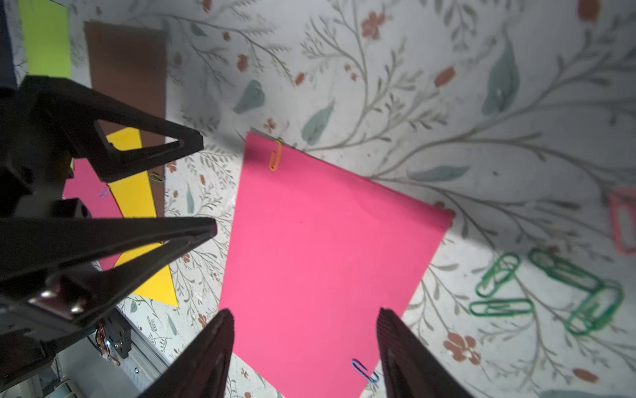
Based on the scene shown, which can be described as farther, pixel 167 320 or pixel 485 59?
pixel 167 320

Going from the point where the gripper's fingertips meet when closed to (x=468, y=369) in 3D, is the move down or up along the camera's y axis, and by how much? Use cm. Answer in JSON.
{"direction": "down", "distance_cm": 4.6}

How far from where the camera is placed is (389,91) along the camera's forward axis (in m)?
0.126

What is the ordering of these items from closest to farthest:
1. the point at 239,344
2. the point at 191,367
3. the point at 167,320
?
1. the point at 191,367
2. the point at 239,344
3. the point at 167,320

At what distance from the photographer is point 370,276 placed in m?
0.151

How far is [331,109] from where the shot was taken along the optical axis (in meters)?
0.143

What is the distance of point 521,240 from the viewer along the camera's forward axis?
0.360 feet

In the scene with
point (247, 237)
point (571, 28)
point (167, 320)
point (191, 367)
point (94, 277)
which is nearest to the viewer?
point (191, 367)

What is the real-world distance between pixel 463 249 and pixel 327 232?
8.1 centimetres

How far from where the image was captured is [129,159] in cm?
17.1

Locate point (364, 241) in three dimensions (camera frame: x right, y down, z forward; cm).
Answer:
(3.8, 2.9, 14.8)

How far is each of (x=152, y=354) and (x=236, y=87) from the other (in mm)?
390

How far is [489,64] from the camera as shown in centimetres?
10.4

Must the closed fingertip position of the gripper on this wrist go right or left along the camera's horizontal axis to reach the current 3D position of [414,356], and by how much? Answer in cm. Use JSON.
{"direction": "right", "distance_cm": 3.2}

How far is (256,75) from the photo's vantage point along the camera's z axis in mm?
164

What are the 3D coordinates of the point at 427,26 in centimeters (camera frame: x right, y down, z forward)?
(6.1, -8.0, 11.2)

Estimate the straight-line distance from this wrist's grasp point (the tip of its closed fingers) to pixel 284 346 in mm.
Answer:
132

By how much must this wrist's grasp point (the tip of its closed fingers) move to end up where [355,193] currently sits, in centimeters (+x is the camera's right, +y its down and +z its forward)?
(3.0, -5.2, 5.0)

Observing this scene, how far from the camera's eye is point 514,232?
0.363 feet

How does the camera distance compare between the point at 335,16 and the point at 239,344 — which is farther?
the point at 239,344

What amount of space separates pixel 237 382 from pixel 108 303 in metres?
0.187

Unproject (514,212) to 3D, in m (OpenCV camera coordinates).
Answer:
(0.102, 0.008, 0.109)

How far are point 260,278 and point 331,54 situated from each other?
6.75 inches

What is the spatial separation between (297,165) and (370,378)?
15.6cm

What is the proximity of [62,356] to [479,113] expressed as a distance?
1.032 metres

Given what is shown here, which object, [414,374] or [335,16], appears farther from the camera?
[335,16]

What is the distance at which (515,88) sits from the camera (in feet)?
0.333
